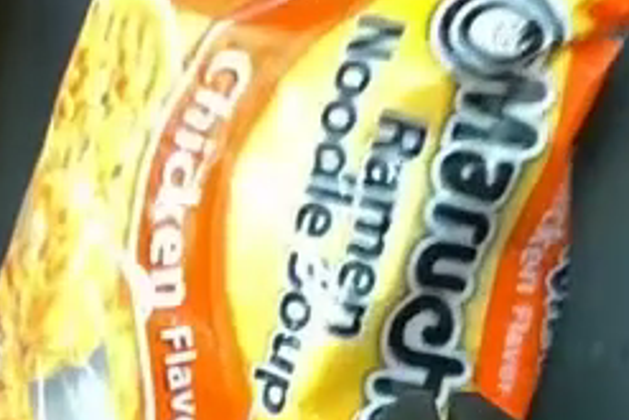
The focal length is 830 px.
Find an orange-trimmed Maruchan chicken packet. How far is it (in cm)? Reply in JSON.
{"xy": [289, 260], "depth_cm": 13.2}
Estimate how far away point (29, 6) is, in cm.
20.3
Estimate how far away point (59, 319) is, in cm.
14.7
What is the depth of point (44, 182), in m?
0.157
